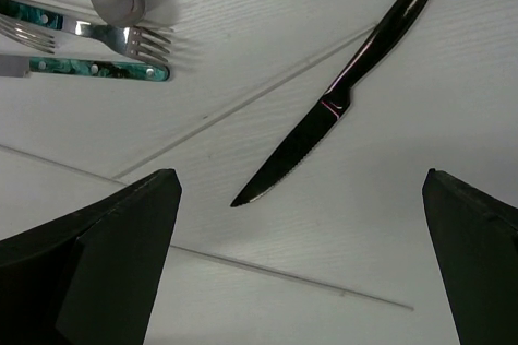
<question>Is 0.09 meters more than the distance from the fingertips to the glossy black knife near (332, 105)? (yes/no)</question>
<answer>No.</answer>
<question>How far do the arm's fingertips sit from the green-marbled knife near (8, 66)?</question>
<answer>Roughly 0.31 meters.</answer>
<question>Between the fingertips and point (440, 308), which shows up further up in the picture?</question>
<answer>The fingertips.</answer>
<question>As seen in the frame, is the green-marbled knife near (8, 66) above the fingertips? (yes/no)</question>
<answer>Yes.</answer>
